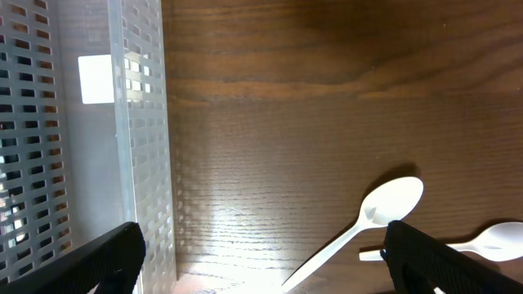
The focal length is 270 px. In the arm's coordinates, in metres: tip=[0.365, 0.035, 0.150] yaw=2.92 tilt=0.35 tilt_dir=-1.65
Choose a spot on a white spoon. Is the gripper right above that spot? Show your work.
White spoon: at (391, 201)
Where the gripper would land: (268, 168)
Gap right in the image ≈ 0.113 m
Gap up in the image ≈ -0.027 m
Image right, in the arm's axes = (cos(yaw), sin(yaw)) = (cos(2.92), sin(2.92)) = (-0.976, 0.220)
Image up, in the arm's axes = (-sin(yaw), cos(yaw)) = (-0.220, -0.976)
Move = gap right × image right + gap up × image up = 0.113 × (-0.976, 0.220) + (-0.027) × (-0.220, -0.976) = (-0.104, 0.051) m
Target = tip + move = (0.365, 0.035) + (-0.104, 0.051) = (0.261, 0.086) m
Distance to move = √((-0.104)² + 0.051²) = 0.116 m
Lined up (within 0.02 m)? 0.116 ≥ 0.02, so no
